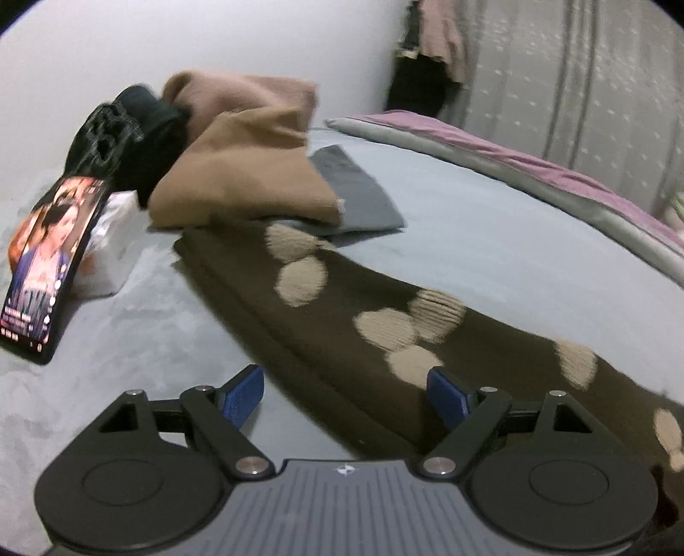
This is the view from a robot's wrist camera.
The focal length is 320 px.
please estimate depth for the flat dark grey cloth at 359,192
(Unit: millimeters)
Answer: 373
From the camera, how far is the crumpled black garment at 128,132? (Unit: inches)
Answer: 11.9
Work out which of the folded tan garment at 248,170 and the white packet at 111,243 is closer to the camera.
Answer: white packet
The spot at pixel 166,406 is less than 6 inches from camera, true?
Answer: yes
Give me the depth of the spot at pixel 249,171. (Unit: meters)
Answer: 0.301
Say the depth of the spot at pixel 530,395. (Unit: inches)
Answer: 6.6
